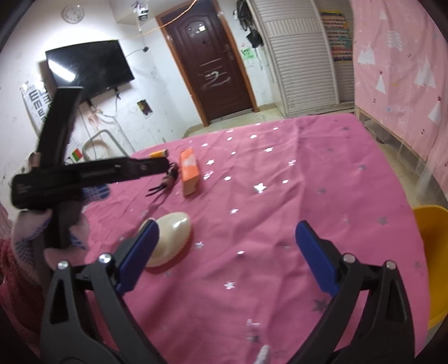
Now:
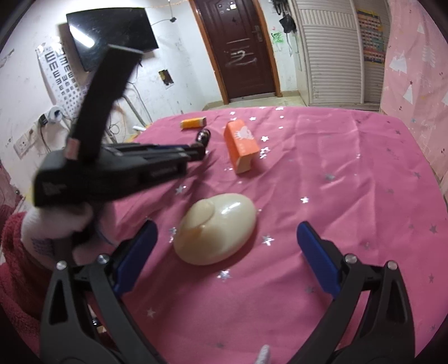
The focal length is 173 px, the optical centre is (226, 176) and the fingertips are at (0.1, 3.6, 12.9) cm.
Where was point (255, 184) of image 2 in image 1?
[196, 203]
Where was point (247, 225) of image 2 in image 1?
[184, 235]
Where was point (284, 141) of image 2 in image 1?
[227, 162]
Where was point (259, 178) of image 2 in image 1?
[200, 197]
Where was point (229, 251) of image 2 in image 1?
[170, 255]
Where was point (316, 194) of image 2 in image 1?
[244, 204]
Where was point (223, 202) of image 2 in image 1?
[167, 220]
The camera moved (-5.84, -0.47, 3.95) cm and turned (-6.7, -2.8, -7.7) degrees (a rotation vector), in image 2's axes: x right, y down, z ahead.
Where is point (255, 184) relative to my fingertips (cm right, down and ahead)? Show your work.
Same point in image 1: (196, 203)
Lens distortion: small
Without the rotation = (196, 203) rotated by (6.7, 2.8, 7.7) degrees = (203, 179)
Shift in x = 203 - 255 = -52 px
Pixels from centre = 203 - 226 = -23 px
Depth = (focal length * move right - pixels from centre * move ahead) / shift = (173 * (-5.84) - (-23) * 3.95) / (-52) = (-1010.32 - (-90.85)) / (-52) = -919.47 / (-52) = 17.7 cm
Right of the camera = (x - centre x) * depth / focal length = (255 - 226) * 17.7 / 173 = 3.0 cm
Down from the camera = (y - centre y) * depth / focal length = (184 - 176) * 17.7 / 173 = 0.8 cm
From the fingertips = (right, down, depth) - fingertips = (3.0, 0.8, 17.7) - (0.1, 3.6, 12.9) = (2.9, -2.8, 4.8) cm
Would the fingertips close on that exact spot? no
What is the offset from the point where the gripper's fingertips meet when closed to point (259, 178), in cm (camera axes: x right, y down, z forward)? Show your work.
Same point in image 1: (200, 197)
Lens distortion: small
Without the rotation = (200, 197) rotated by (6.7, 2.8, 7.7) degrees = (208, 174)
Shift in x = 208 - 259 = -51 px
Pixels from centre = 208 - 226 = -18 px
Depth = (focal length * move right - pixels from centre * move ahead) / shift = (173 * (-5.84) - (-18) * 3.95) / (-51) = (-1010.32 - (-71.1)) / (-51) = -939.22 / (-51) = 18.4 cm
Right of the camera = (x - centre x) * depth / focal length = (259 - 226) * 18.4 / 173 = 3.5 cm
Down from the camera = (y - centre y) * depth / focal length = (178 - 176) * 18.4 / 173 = 0.2 cm
From the fingertips = (right, down, depth) - fingertips = (3.5, 0.2, 18.4) - (0.1, 3.6, 12.9) = (3.4, -3.4, 5.5) cm
Would the fingertips close on that exact spot? no
